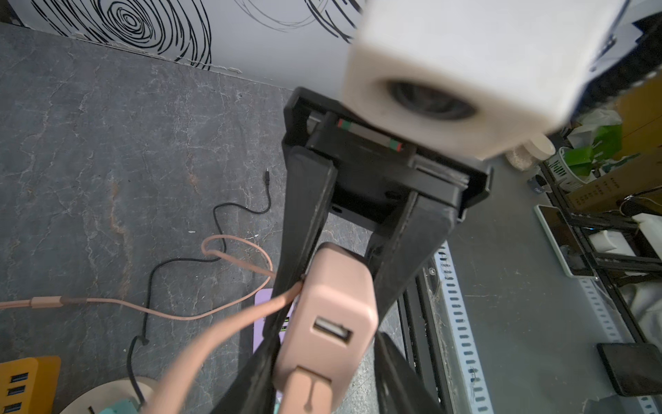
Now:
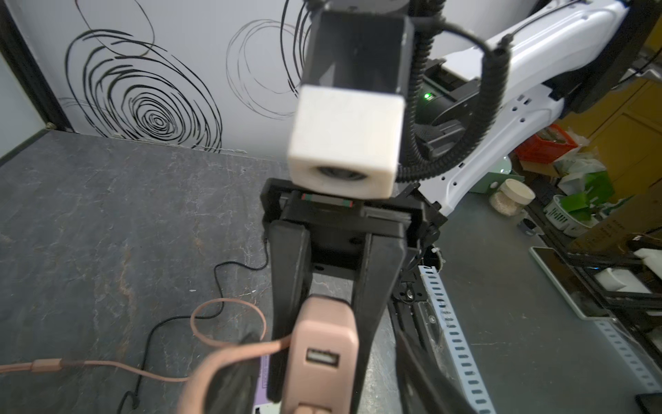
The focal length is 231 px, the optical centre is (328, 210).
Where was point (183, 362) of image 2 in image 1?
[188, 302]
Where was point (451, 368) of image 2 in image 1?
[444, 316]
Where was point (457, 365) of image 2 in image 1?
[449, 314]
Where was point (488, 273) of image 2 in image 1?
[491, 228]
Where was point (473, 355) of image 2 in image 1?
[465, 305]
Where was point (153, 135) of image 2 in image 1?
[125, 39]
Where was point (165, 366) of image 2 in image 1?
[170, 305]
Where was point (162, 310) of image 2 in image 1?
[161, 250]
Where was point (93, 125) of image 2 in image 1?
[45, 17]
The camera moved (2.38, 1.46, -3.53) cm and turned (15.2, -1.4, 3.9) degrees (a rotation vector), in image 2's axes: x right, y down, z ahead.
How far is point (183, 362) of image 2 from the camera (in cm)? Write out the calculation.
In image 1: (188, 302)
Lens distortion: small, but non-square pixels can throw off triangulation
Depth by eye ~ 29.5 cm
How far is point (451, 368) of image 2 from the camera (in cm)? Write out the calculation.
In image 1: (444, 316)
Lens distortion: small, but non-square pixels can throw off triangulation
Depth by eye ~ 35.9 cm
